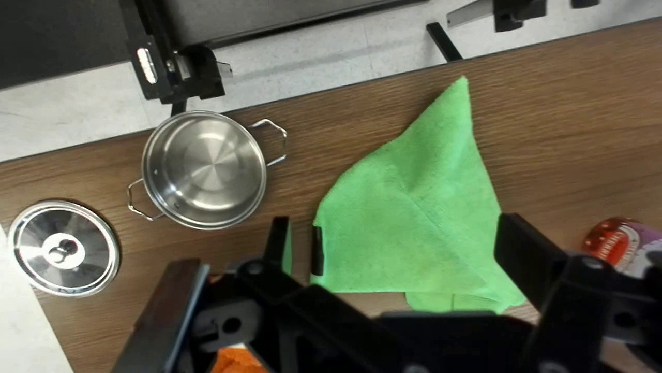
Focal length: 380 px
From the camera's point of view, which is nearer: the point at pixel (317, 252) or the spot at pixel (318, 348)? spot at pixel (318, 348)
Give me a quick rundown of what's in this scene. A brown wooden table holds a shiny metal pot with two handles, a round lid to its left, and a green cloth in the middle. A container with a red and purple look is at the right edge, and something orange is partly hidden at the bottom. Black gripper parts cover much of the lower edge, and there's dark equipment along the top.
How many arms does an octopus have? An octopus has eight arms.
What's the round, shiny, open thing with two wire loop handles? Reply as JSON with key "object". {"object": "metal pot"}
In this image, which is closer: the spot at pixel (589, 342) or the spot at pixel (196, 62)? spot at pixel (589, 342)
How far do you reckon the spot at pixel (369, 109) is from the point at pixel (317, 252)? Report lengths in millimeters. Roughly is fine. Leave out the unit. 136
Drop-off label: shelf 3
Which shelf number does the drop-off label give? Shelf 3
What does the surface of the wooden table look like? It's brown with a visible wood grain running along its length.
Taking depth into account, what's the distance between the spot at pixel (343, 34) and the spot at pixel (589, 342)? Report lengths in millimeters. Roughly is fine. Leave out the unit. 966
